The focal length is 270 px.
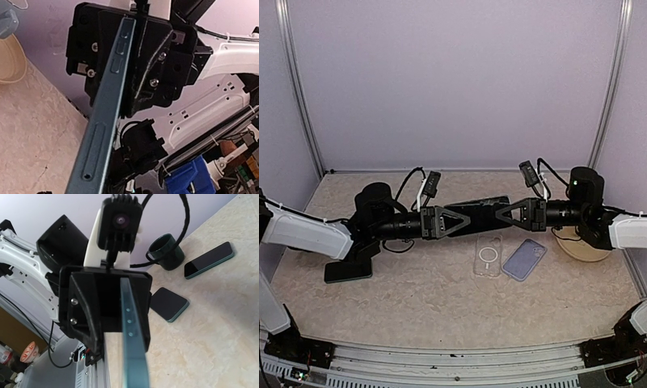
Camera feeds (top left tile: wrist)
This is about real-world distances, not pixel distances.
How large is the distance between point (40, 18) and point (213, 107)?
0.451 m

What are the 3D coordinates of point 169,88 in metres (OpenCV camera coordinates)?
(0.032, -0.006, 0.213)

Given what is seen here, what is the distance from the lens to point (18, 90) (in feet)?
1.598

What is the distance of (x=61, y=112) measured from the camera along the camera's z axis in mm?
583

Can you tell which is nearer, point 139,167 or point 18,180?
point 18,180

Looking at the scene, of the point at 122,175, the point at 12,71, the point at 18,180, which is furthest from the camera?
the point at 122,175

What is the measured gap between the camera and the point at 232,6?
24.64 inches

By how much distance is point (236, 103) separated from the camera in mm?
535

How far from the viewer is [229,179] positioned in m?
4.047

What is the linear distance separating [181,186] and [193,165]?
75 millimetres

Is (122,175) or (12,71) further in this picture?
(122,175)

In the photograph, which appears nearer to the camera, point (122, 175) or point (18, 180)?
point (18, 180)

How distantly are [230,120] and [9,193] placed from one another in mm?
650

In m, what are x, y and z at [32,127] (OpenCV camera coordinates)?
(-0.171, 0.057, 0.457)

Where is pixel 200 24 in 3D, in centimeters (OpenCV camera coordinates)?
(18.1, -17.6, 64.4)

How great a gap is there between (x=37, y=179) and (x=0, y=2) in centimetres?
29.4

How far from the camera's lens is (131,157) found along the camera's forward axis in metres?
0.528

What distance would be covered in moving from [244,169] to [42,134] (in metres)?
4.031

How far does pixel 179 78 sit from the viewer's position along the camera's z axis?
212 millimetres

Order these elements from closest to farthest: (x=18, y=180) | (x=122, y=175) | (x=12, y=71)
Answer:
(x=18, y=180)
(x=12, y=71)
(x=122, y=175)

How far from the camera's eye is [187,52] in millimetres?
209

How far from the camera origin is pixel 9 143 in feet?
1.259

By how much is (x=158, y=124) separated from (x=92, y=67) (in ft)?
1.197
